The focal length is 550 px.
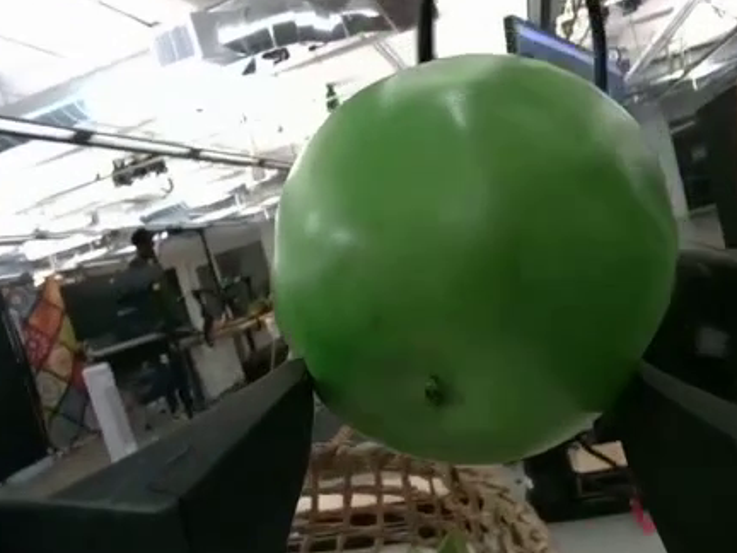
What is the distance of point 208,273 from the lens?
4844 millimetres

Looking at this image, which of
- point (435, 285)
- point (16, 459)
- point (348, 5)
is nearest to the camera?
point (435, 285)

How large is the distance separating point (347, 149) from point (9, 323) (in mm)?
5331

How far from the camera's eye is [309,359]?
0.329 ft

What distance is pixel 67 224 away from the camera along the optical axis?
478.3cm

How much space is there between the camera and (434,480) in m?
0.376

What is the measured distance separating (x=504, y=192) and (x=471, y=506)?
0.317 metres

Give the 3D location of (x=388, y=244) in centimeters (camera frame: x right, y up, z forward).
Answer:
(0.3, 0.5, 8.5)

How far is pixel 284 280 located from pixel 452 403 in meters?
0.037

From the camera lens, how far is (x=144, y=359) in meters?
3.924

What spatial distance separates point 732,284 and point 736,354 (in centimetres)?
2.6

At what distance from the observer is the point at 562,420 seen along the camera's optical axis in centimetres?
9.1

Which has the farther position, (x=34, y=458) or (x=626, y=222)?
(x=34, y=458)

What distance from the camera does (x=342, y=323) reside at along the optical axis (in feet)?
0.299

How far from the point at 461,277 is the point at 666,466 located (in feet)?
0.150

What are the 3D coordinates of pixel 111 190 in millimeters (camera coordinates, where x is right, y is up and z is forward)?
(-2188, 736, 4939)

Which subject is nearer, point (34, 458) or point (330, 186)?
point (330, 186)

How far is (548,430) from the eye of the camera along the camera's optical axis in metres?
0.092

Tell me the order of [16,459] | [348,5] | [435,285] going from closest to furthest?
[435,285], [348,5], [16,459]

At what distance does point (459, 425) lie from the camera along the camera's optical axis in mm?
93

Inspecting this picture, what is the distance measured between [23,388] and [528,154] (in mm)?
5317

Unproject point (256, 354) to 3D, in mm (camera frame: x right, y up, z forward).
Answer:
(-847, -597, 4317)

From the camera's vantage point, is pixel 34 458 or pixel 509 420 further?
pixel 34 458
